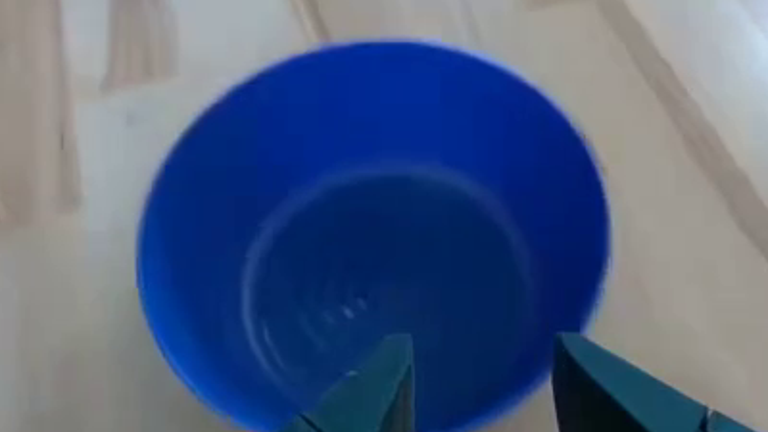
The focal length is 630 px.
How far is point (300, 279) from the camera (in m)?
0.20
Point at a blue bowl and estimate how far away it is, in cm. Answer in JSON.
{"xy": [375, 200], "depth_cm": 21.0}
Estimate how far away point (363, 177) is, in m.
0.21
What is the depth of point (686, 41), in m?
0.24
